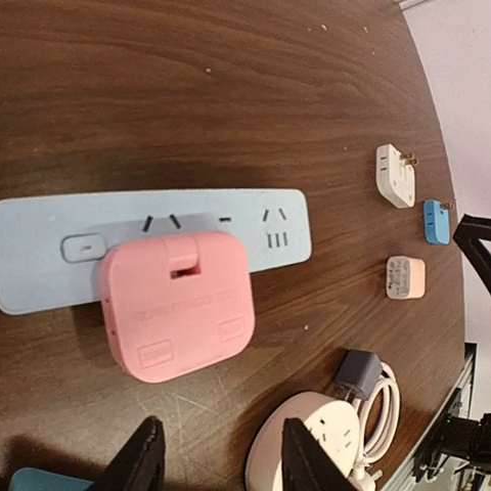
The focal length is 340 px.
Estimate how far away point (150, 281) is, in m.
0.13
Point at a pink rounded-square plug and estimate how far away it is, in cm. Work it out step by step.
Position in the image: (175, 306)
Edge pixels: (166, 236), (190, 372)
Apparent span = √((190 − 166)² + (372 − 236)²) = 138 px
Real span ≈ 5.6 cm
Depth = focal length × real span ÷ apparent span = 340 × 5.6 ÷ 138 = 13.8 cm
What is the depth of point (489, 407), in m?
0.55
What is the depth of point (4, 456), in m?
0.12
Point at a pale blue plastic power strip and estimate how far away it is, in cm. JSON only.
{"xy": [37, 251], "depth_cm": 11.7}
